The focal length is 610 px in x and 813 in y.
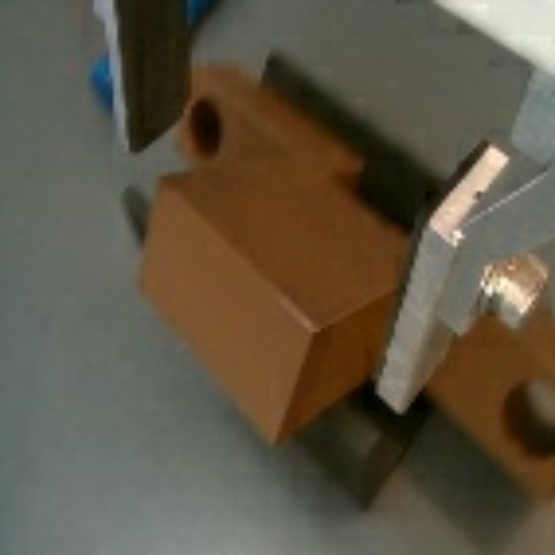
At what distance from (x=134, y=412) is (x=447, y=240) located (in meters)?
0.17

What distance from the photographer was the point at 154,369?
259mm

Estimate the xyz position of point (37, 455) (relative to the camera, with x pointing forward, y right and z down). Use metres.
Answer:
(0.249, -0.102, 0.056)

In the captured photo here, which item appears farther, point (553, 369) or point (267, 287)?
point (553, 369)

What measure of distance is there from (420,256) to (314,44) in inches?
8.78

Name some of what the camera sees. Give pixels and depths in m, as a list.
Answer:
- dark fixture [365, 459]: 0.187 m

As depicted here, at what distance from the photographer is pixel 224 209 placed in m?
0.18

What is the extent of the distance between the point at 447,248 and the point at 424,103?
198mm

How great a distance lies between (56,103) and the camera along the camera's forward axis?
331 mm

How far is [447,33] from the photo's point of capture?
1.031 ft

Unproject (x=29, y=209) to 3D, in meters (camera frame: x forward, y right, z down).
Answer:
(0.304, -0.126, -0.026)

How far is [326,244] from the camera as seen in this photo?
0.19 meters

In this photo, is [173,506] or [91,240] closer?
[173,506]

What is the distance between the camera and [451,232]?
112mm

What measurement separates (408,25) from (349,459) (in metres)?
0.19

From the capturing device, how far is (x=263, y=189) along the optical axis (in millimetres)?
197

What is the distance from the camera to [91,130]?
320 mm

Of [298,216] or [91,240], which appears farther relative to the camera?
[91,240]
